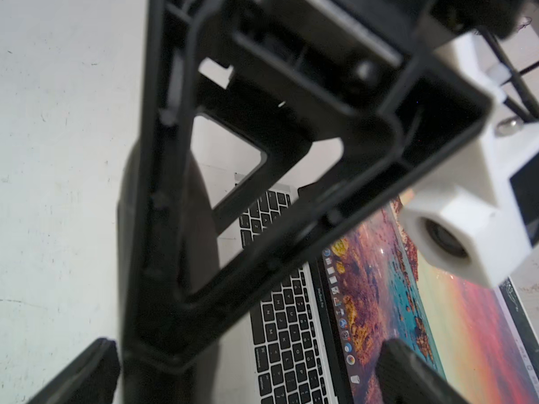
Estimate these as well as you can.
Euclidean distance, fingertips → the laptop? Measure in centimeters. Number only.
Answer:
2.9
